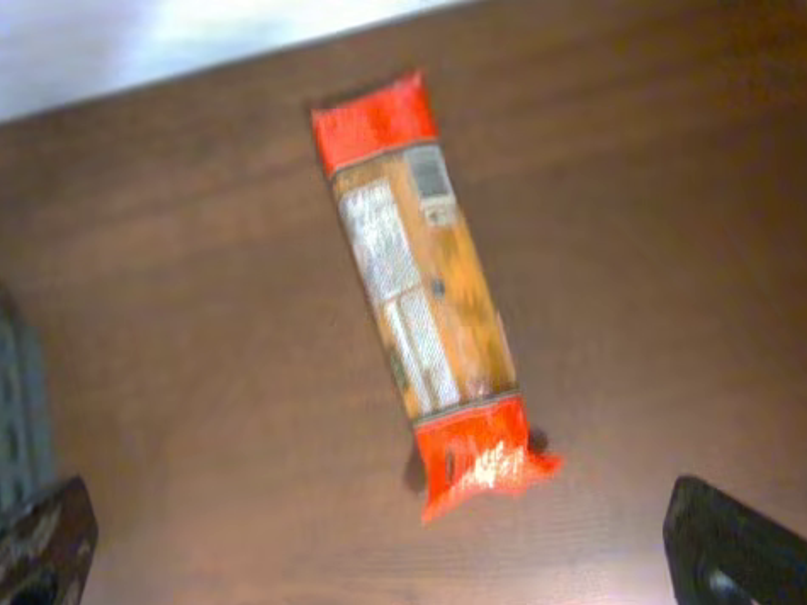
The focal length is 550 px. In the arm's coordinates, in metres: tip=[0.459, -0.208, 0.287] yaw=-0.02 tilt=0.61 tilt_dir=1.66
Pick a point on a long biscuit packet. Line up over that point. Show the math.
Long biscuit packet: pixel (437, 316)
Spot straight below the gripper: (417, 431)
Gap right in the picture ≈ 0.013 m
Gap up in the picture ≈ 0.072 m
Picture right, in the arm's axes = (cos(yaw), sin(yaw)) = (cos(-0.02), sin(-0.02)) = (1.000, -0.020)
Picture up, in the arm's axes = (-sin(yaw), cos(yaw)) = (0.020, 1.000)
Move = gap right · picture right + gap up · picture up = 0.013 · (1.000, -0.020) + 0.072 · (0.020, 1.000) = (0.014, 0.072) m
Target = tip + move = (0.459, -0.208) + (0.014, 0.072) = (0.473, -0.136) m
Length of the move = √(0.014² + 0.072²) = 0.073 m
Lined up before the move (within 0.02 m)? 0.073 ≥ 0.02, so no
